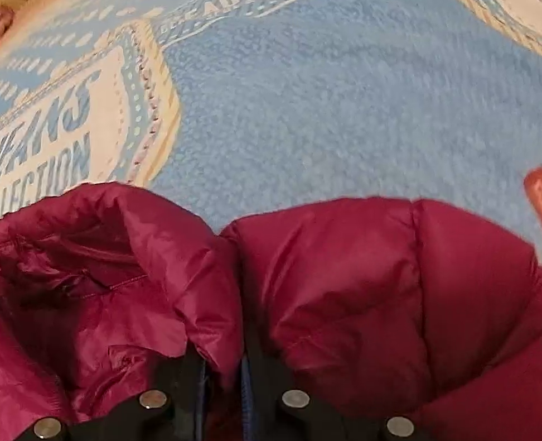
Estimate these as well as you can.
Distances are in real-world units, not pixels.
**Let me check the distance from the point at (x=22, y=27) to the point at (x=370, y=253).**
~1056 millimeters

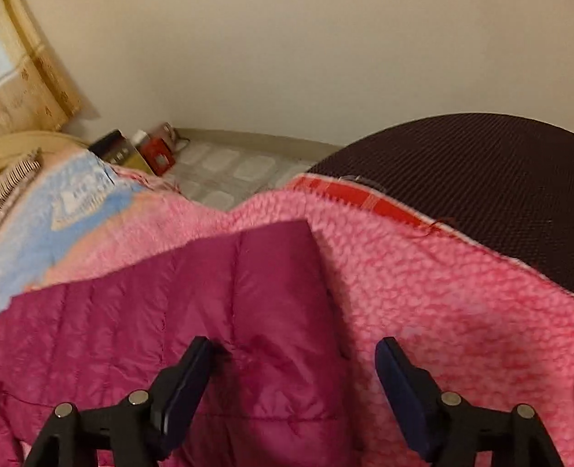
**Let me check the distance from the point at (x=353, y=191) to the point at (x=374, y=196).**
~16 millimeters

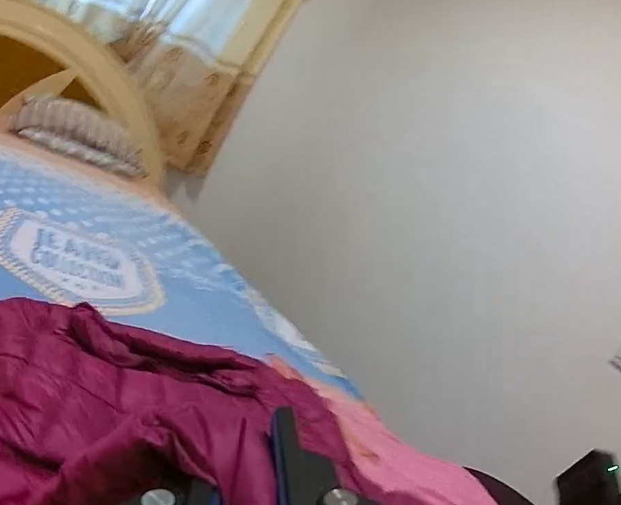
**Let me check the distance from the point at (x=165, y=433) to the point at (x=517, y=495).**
~936 millimeters

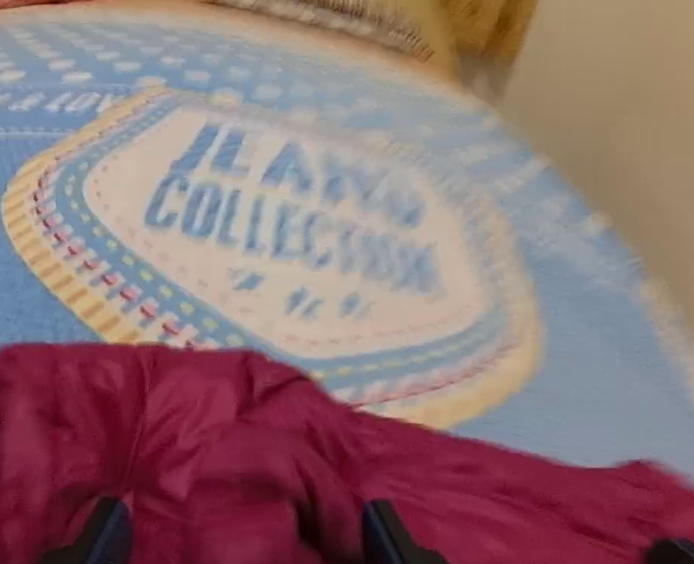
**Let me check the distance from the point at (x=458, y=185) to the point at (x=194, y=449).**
~356 millimeters

